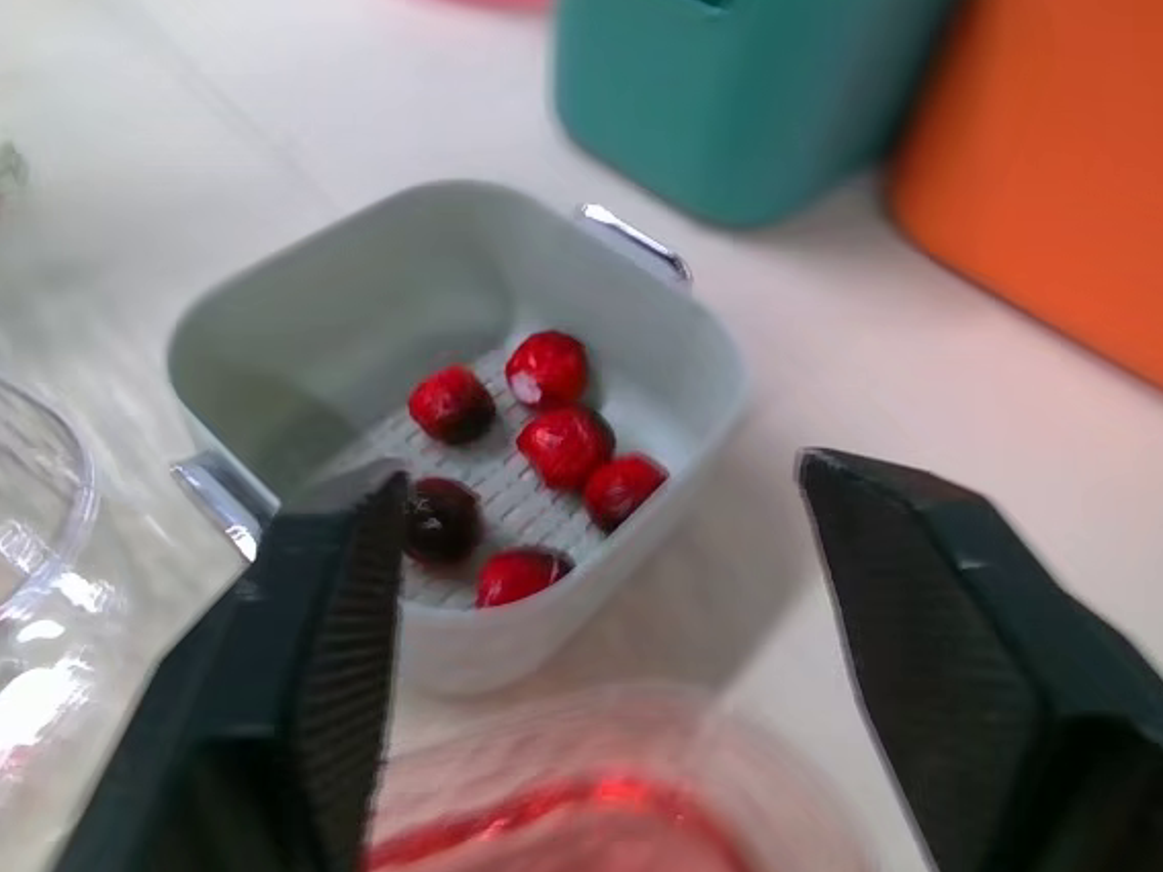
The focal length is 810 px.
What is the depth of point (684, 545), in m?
0.266
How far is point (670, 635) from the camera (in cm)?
24.6
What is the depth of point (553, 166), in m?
0.406
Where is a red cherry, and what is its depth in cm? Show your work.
Location: (547, 375)
Edges: (506, 376), (587, 363)
Apparent size = √((587 - 506)² + (376 - 363)²) = 82 px
Real size ≈ 3.1 cm
Depth = focal length × real size / apparent size = 810 × 3.1 / 82 = 30.6 cm
